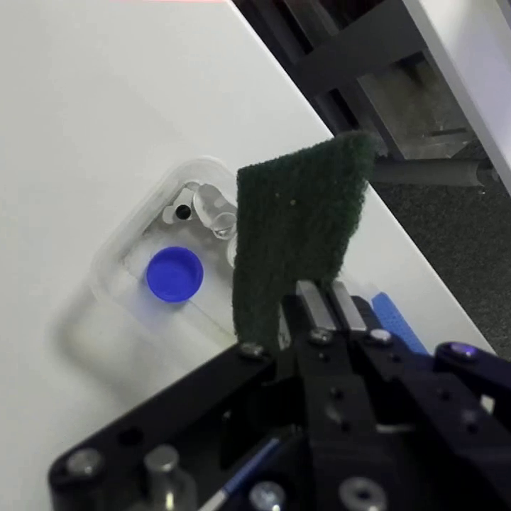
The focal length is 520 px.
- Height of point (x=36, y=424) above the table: 0.0 cm
